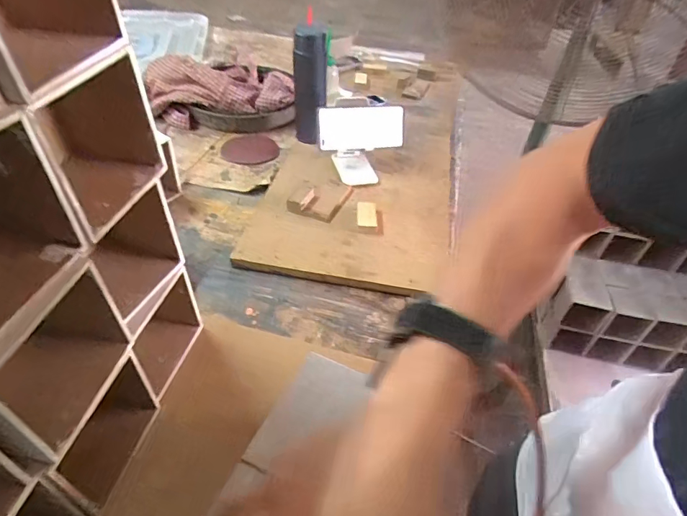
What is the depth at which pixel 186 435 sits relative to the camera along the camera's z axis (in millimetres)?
443

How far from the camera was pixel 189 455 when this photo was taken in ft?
1.44

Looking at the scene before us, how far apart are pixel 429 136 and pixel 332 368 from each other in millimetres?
659

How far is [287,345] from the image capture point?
54.4 centimetres

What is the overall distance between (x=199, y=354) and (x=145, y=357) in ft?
0.20

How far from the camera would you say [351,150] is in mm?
803

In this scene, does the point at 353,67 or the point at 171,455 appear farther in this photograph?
the point at 353,67

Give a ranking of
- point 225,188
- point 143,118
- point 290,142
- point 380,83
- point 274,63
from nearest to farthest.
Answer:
point 143,118, point 225,188, point 290,142, point 380,83, point 274,63

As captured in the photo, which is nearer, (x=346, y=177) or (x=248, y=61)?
(x=346, y=177)

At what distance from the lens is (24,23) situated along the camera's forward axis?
330 mm

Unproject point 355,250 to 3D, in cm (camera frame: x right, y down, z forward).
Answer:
(1.8, -1.2, 66.9)

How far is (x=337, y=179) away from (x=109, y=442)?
540 millimetres

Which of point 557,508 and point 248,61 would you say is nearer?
point 557,508

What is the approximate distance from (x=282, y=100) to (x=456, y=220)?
18.65 inches

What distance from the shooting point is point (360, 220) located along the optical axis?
69.5 centimetres

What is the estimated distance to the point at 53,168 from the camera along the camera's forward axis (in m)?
0.28

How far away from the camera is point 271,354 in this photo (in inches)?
20.94

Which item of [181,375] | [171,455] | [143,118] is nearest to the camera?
[143,118]

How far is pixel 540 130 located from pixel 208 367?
2.494ft

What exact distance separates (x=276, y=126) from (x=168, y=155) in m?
0.29

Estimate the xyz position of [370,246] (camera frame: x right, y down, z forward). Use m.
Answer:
(0.042, -0.019, 0.676)

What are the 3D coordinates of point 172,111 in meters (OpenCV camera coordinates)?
(-0.372, -0.319, 0.938)

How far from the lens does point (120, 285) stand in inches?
17.38
